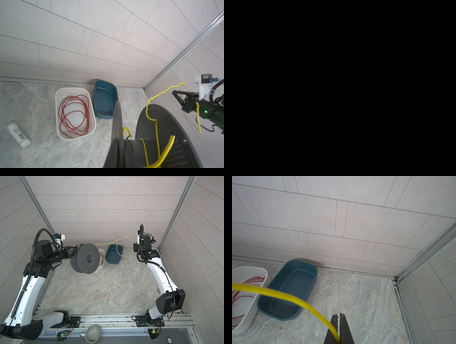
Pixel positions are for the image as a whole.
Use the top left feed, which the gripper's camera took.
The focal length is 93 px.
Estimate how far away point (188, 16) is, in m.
0.530
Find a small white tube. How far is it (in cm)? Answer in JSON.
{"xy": [19, 134], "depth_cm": 33.5}
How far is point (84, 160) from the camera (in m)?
0.407
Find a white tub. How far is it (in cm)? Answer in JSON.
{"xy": [72, 89], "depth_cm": 50.9}
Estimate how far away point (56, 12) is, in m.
0.339
